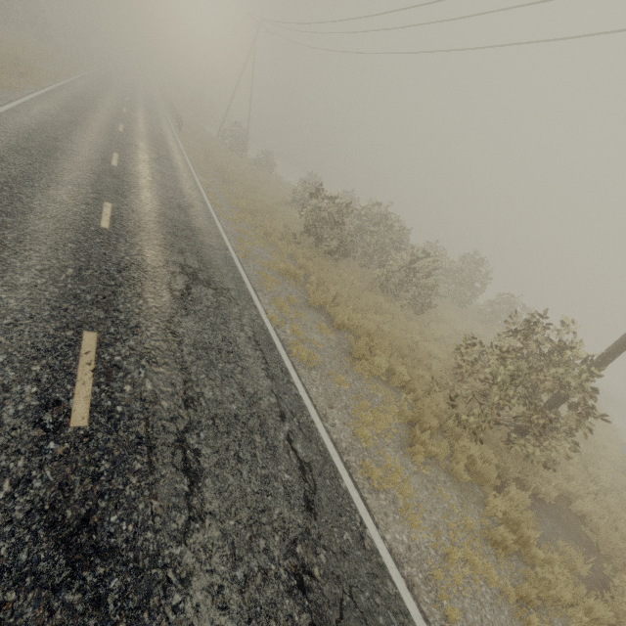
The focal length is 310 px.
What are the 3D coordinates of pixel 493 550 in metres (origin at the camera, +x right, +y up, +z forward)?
(3.17, -4.17, 5.50)

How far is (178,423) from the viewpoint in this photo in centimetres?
436

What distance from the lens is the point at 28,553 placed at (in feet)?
8.83

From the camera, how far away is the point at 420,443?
6.74 meters

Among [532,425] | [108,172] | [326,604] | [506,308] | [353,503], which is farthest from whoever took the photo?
[506,308]

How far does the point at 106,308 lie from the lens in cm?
550

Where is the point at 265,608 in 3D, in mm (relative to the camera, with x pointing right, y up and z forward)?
(-478, -2980, 3152)

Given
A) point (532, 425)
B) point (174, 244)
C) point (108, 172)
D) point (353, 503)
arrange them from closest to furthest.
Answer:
point (353, 503)
point (532, 425)
point (174, 244)
point (108, 172)

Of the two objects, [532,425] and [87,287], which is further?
[532,425]

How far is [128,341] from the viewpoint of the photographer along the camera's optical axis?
5129mm

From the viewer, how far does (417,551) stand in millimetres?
4781

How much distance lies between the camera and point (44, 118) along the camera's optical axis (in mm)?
12758

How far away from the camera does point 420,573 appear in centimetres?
450

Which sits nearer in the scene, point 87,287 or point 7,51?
point 87,287

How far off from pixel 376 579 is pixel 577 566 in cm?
470

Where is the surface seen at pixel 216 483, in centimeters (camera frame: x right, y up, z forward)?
(-121, -215, 393)

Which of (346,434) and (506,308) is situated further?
(506,308)

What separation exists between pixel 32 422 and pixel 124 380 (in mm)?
1115

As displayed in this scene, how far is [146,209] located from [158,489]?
8.94 metres

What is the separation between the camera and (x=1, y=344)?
4.10m

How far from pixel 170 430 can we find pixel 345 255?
1306 centimetres

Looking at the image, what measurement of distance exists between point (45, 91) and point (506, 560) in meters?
26.6
